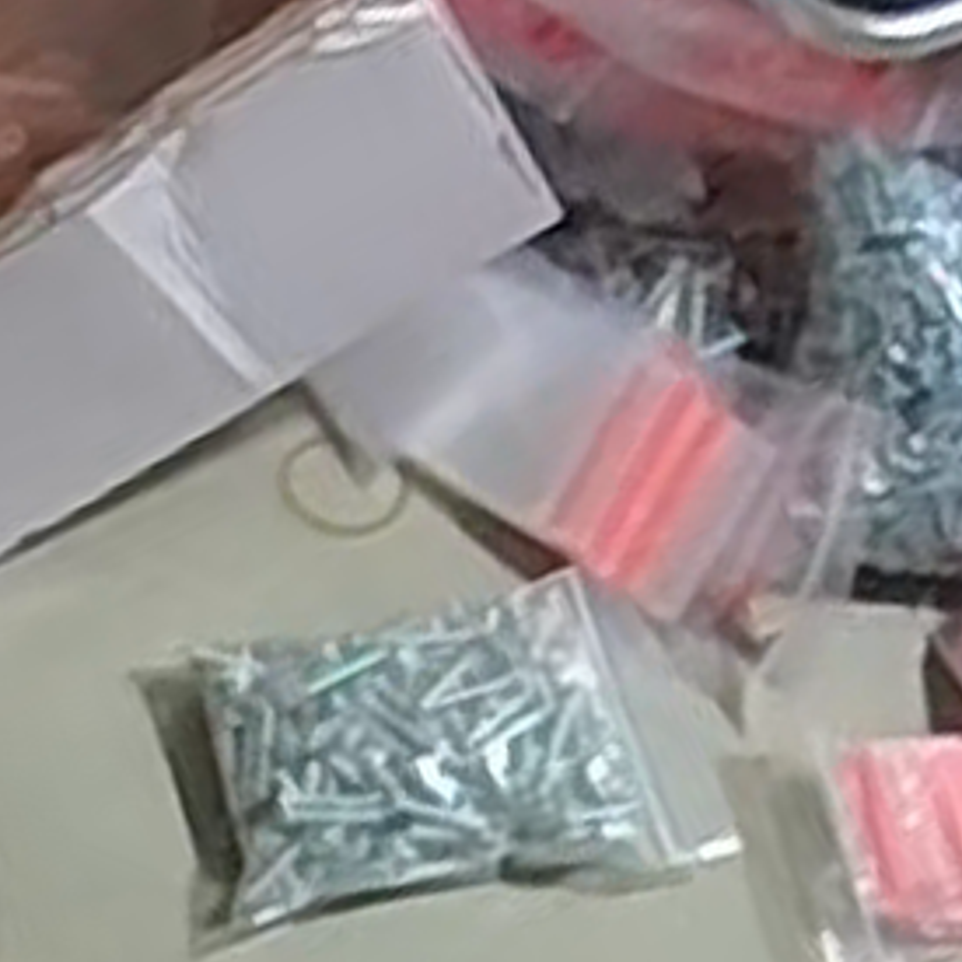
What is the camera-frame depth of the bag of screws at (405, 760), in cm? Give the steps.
Opposite edges: (191, 842), (725, 724)
Physical span parallel to the image plane: about 13.2 cm
Span in pixels = sqrt((725 - 191)^2 + (842 - 724)^2) = 547 px
Focal length: about 2650 px
Depth = focal length * physical span / span in pixels = 2650 * 13.2 / 547 = 63.9 cm
